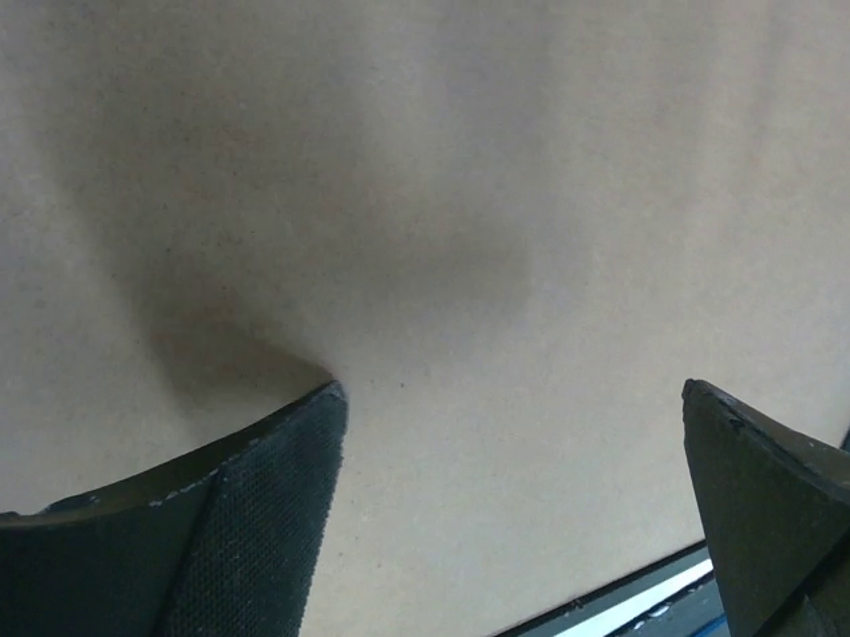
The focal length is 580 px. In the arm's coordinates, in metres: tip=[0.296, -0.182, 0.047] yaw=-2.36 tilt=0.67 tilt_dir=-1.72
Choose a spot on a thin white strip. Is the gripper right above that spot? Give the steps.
Thin white strip: pixel (619, 616)
Going straight down, the gripper lands at: (447, 335)
Gap right in the image ≈ 0.102 m
Gap up in the image ≈ -0.224 m
Image right, in the arm's axes = (cos(yaw), sin(yaw)) = (cos(-2.36), sin(-2.36)) = (-0.710, -0.704)
Image up, in the arm's axes = (-sin(yaw), cos(yaw)) = (0.704, -0.710)
Move = gap right · image right + gap up · image up = 0.102 · (-0.710, -0.704) + (-0.224) · (0.704, -0.710) = (-0.230, 0.087) m
Goal = tip + move = (0.296, -0.182) + (-0.230, 0.087) = (0.066, -0.095) m
Distance to move = √((-0.230)² + 0.087²) = 0.246 m
Lined up (within 0.02 m)? 0.246 ≥ 0.02, so no
